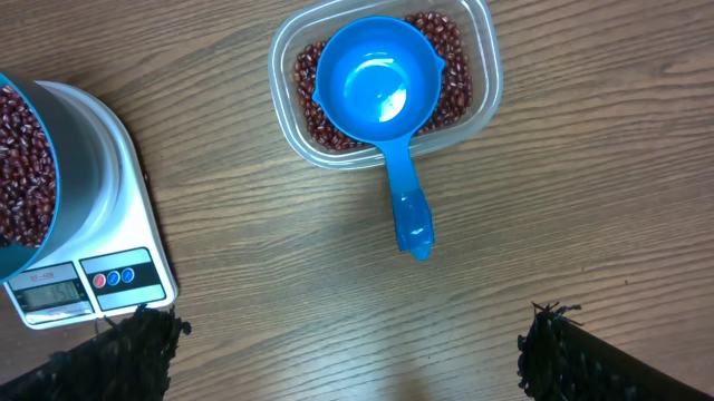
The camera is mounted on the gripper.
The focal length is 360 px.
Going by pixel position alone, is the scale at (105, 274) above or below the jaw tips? above
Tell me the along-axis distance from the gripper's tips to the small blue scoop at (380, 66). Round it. 24 centimeters
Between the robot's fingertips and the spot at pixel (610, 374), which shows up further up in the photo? the robot's fingertips
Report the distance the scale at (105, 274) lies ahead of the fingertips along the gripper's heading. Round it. 20 centimeters
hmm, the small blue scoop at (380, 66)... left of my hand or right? right
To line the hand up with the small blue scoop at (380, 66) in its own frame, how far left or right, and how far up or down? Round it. 2 centimeters right / 5 centimeters up
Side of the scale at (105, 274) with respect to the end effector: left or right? left
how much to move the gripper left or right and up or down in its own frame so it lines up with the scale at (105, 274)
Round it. 23 centimeters left / 13 centimeters down
